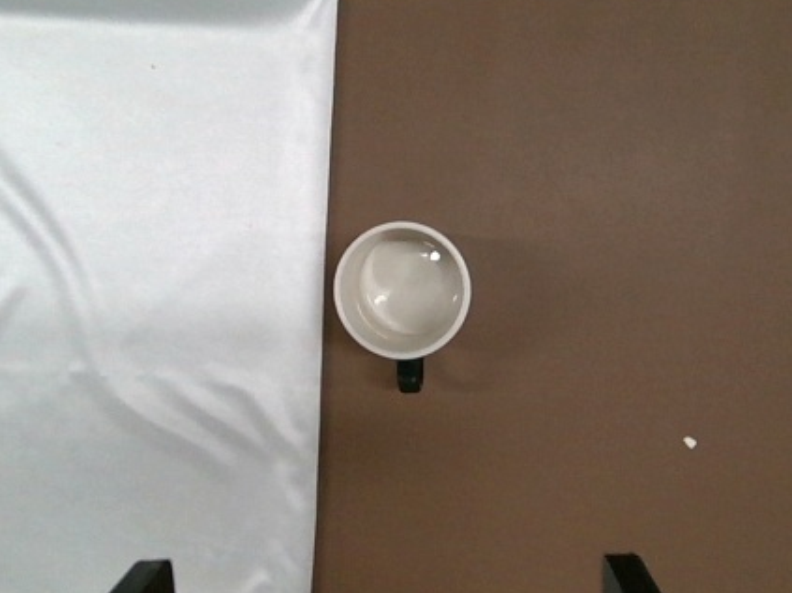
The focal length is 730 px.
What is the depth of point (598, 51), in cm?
55.8
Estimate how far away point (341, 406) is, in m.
0.60
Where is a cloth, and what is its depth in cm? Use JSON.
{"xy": [83, 150], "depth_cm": 58.5}
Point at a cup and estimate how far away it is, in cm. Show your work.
Location: (403, 283)
Endpoints: (358, 343), (454, 247)
Size in the image = √((454 − 358)² + (343 − 247)²) = 136 px
Actual size ≈ 10.9 cm
Distance from the camera = focal length × actual size ÷ size in the image = 730 × 10.9 ÷ 136 = 58.5 cm
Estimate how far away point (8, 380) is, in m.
0.61
